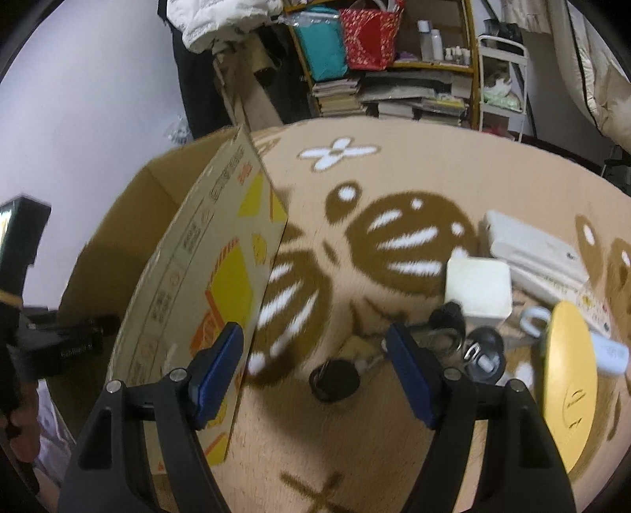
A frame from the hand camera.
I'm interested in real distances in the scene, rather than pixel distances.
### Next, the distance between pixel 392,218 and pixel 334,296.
9.1 centimeters

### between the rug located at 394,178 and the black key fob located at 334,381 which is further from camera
the rug

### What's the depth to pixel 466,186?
21.4 centimeters

